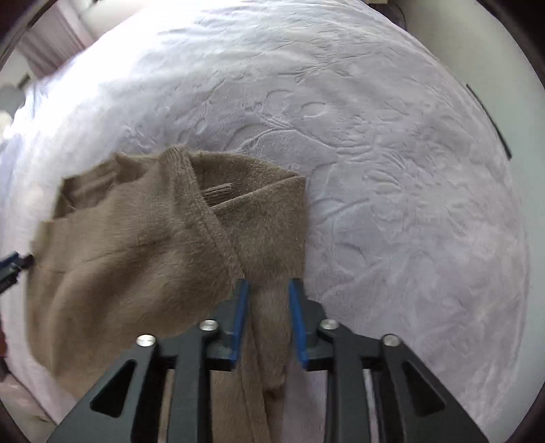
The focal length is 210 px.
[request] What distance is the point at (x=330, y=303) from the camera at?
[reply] ~0.131 m
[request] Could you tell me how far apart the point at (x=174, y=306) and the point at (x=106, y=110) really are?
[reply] ~0.315 m
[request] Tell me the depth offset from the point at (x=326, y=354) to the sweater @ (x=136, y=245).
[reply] ~0.066 m
